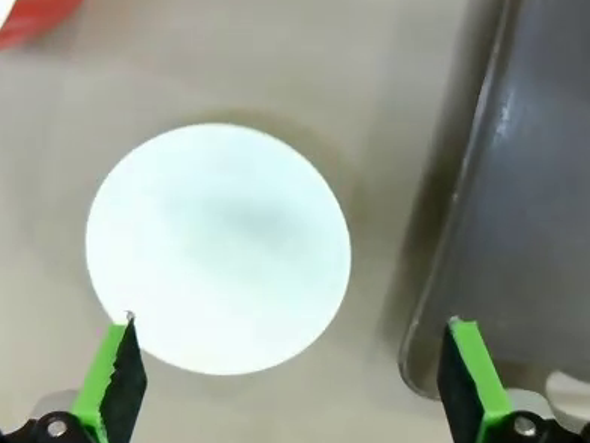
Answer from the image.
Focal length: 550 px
1. distance from camera to the point at 405,68?
24.6 cm
2. How far away from the viewer does the point at 548,53 sit?
23.8 cm
3. How far does the point at 106,302 lie from the point of view of this shot?
22.9 cm
4. I want the one farther from the camera, the point at 268,38 or the point at 337,407.
The point at 337,407
5. What's the length of the vector from the point at 405,68 to the point at 106,302?
17.3 cm
